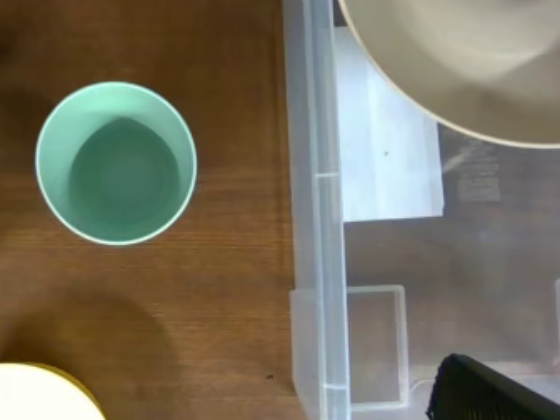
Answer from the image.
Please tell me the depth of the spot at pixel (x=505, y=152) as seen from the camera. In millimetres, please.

377mm.

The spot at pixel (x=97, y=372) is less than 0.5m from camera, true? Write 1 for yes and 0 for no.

1

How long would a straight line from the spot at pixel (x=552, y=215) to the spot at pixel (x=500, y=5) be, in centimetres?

14cm.

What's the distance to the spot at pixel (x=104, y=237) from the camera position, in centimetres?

25cm.

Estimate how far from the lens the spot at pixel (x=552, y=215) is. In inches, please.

15in.

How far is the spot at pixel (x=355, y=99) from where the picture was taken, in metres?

0.36m.

